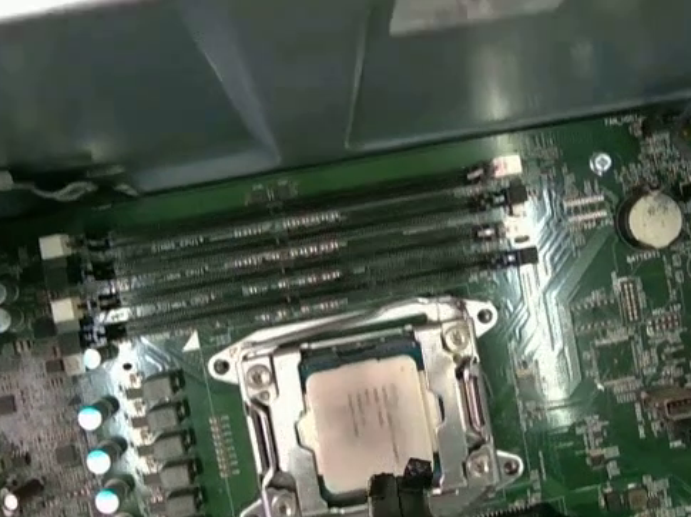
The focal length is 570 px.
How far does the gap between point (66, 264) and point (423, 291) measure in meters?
0.119

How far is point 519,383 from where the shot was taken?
20.3 cm

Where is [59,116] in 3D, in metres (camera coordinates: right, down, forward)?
(-0.057, -0.028, 0.114)

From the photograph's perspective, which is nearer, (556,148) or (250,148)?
(250,148)

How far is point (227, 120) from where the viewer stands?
0.448ft

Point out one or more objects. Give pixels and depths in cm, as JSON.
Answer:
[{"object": "cpu", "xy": [362, 415], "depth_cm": 19.3}, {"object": "green motherboard", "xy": [594, 328], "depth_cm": 20.5}, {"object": "metal-framed socket", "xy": [264, 396], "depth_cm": 19.8}]

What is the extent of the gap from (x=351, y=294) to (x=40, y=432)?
119 millimetres

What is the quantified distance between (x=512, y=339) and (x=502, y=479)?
0.051m

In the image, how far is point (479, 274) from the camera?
0.203 meters

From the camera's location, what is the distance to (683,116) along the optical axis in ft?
0.605

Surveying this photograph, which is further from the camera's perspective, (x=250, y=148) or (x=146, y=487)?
(x=146, y=487)

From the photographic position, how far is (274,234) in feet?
0.656

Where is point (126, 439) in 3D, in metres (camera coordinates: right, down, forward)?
(-0.077, 0.064, 0.199)

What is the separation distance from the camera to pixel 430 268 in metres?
0.201

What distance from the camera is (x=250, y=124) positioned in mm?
142

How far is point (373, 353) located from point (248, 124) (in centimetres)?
9.2

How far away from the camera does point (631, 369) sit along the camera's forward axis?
0.672 ft

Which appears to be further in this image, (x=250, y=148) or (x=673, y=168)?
(x=673, y=168)
